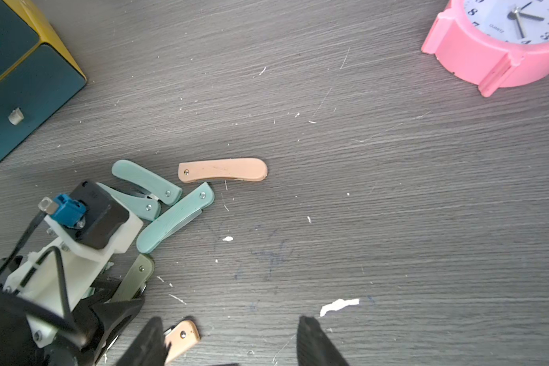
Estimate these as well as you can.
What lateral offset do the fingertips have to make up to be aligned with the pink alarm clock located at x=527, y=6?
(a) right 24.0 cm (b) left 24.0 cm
(a) right 24.0 cm
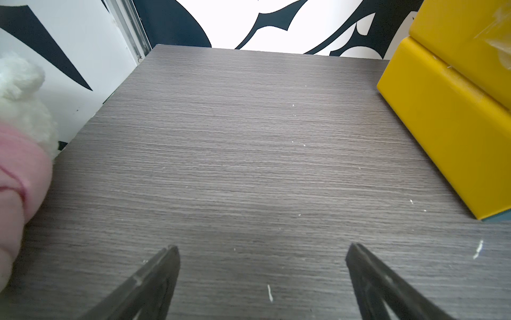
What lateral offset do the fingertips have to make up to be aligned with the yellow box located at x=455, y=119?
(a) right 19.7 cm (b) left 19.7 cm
(a) right 19.7 cm
